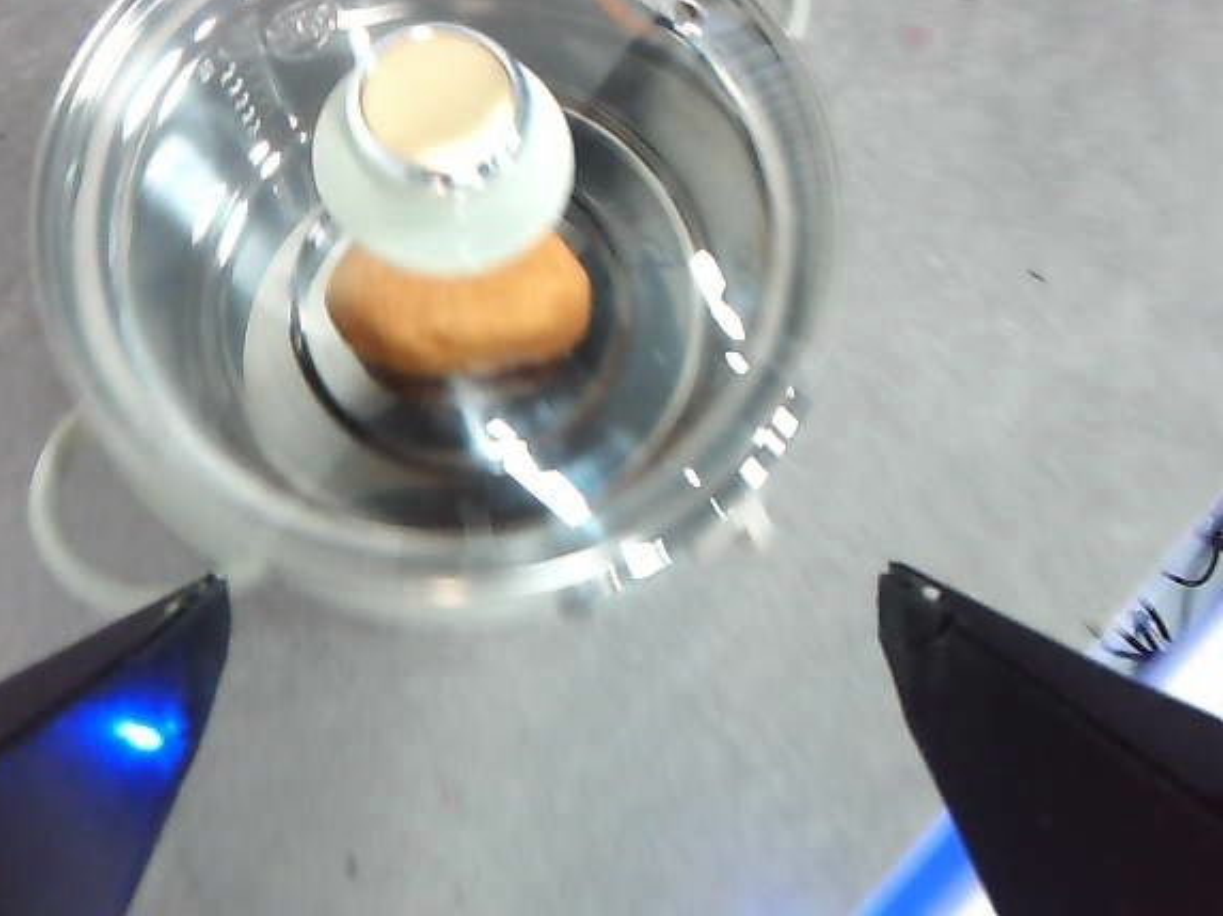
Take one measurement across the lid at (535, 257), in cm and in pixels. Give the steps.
Physical span ~ 23.8 cm
Edges: (35, 257), (829, 257)
Span in pixels = 829 - 35 = 794 px
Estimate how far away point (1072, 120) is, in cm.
48.2
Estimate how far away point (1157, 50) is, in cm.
49.4
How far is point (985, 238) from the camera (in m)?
0.46
